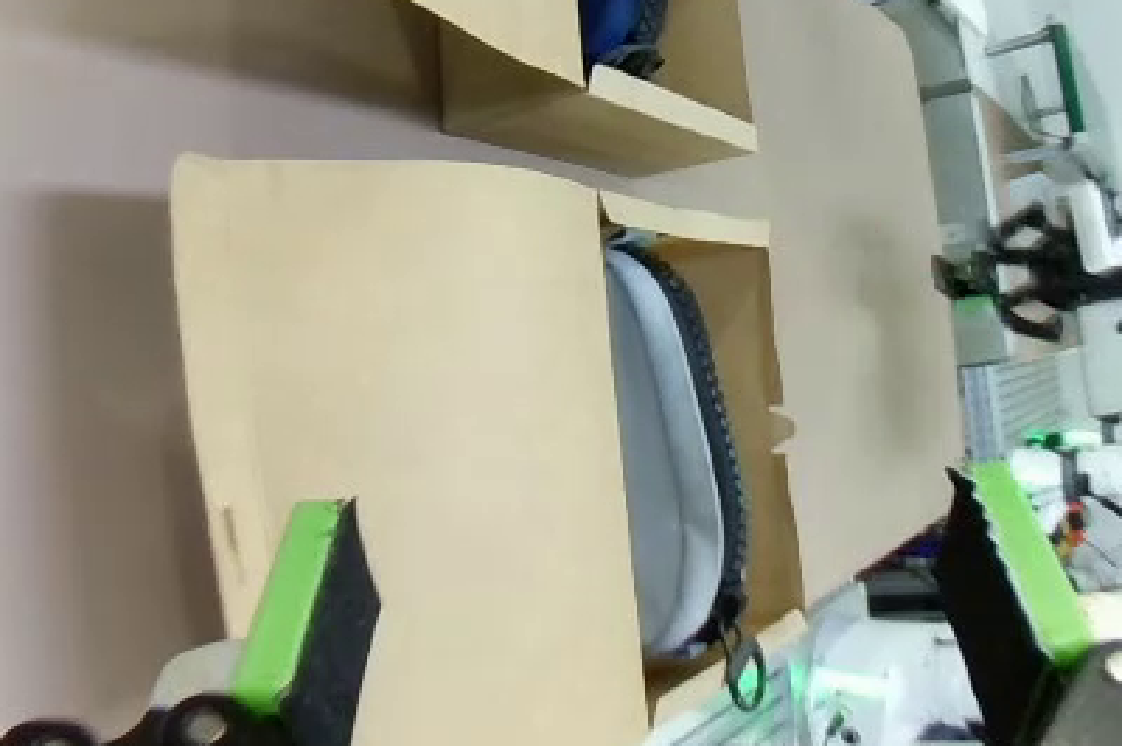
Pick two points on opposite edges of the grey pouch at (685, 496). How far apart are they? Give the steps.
True size: about 20.0 cm
Edge pixels: (663, 263), (701, 651)
Size in pixels = sqrt((701 - 663)^2 + (651 - 263)^2) = 390 px
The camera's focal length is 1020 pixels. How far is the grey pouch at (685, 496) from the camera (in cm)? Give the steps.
Distance from the camera = focal length * true size / size in pixels = 1020 * 20.0 / 390 = 52.3 cm
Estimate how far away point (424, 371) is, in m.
0.344
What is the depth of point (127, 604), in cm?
31.9
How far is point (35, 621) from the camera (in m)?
0.288
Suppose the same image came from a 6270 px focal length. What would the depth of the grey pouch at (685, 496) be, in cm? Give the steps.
Distance from the camera = focal length * true size / size in pixels = 6270 * 20.0 / 390 = 321.5 cm
